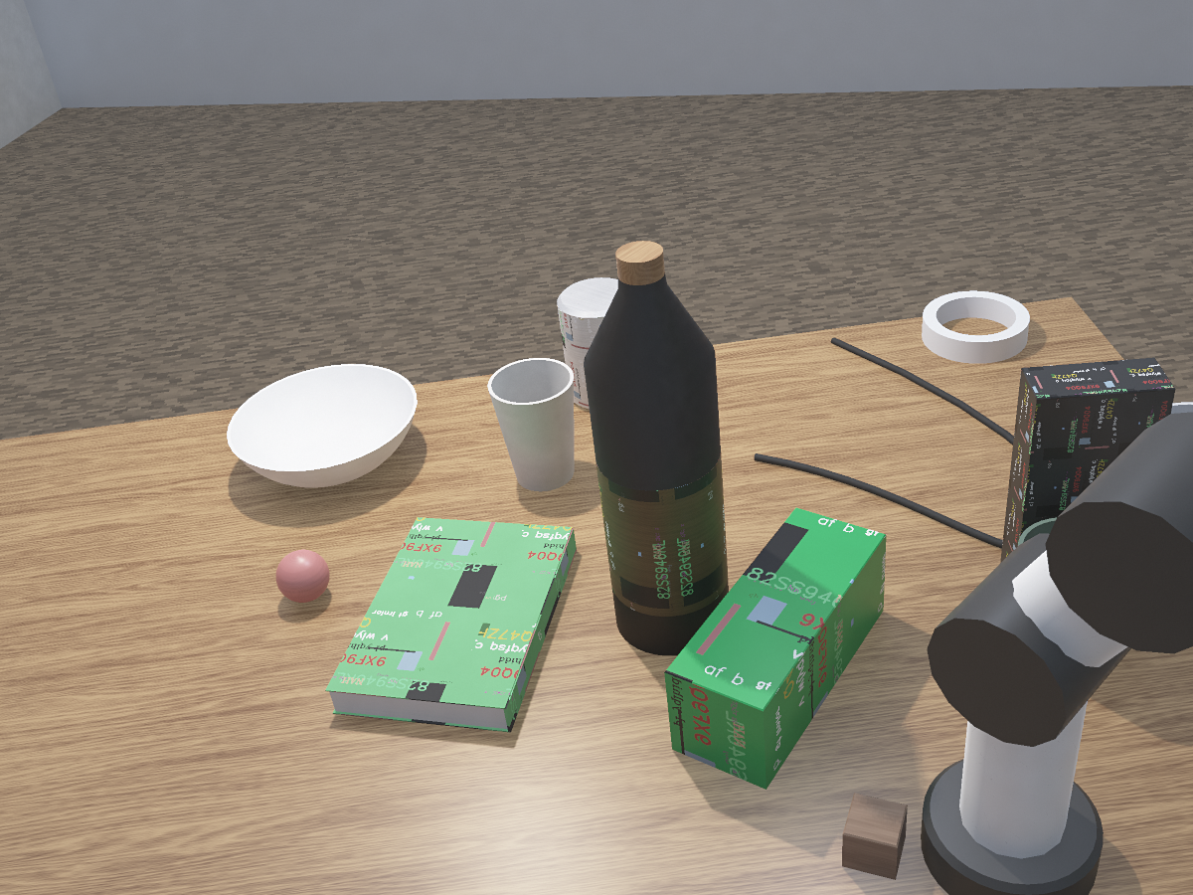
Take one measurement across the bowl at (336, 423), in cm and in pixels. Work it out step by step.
True size: about 17.2 cm
Edge pixels: (228, 442), (414, 411)
Size in the image = sqrt((414 - 228)^2 + (442 - 411)^2) = 189 px
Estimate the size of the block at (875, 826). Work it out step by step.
True size: about 4.4 cm
Edge pixels: (865, 871), (882, 800)
Size in the image = sqrt((882 - 865)^2 + (871 - 800)^2) = 73 px
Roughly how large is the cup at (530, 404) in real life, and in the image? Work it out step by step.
True size: about 11.6 cm
Edge pixels: (530, 358), (530, 489)
Size in the image = 489 - 358 = 131 px
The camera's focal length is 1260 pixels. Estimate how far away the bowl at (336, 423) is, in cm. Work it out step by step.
Distance from the camera = focal length * true size / size in the image = 1260 * 17.2 / 189 = 114.7 cm
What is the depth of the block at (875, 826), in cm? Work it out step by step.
Distance from the camera = focal length * true size / size in the image = 1260 * 4.4 / 73 = 75.9 cm
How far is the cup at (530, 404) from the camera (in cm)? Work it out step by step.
Distance from the camera = focal length * true size / size in the image = 1260 * 11.6 / 131 = 111.6 cm
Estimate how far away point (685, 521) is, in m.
0.863
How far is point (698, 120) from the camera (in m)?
4.233
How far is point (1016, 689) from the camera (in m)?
0.631
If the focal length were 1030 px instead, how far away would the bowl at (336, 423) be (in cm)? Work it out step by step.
Distance from the camera = focal length * true size / size in the image = 1030 * 17.2 / 189 = 93.7 cm
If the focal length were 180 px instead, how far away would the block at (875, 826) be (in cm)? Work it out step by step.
Distance from the camera = focal length * true size / size in the image = 180 * 4.4 / 73 = 10.8 cm
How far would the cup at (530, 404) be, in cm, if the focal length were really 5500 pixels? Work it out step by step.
Distance from the camera = focal length * true size / size in the image = 5500 * 11.6 / 131 = 487.0 cm
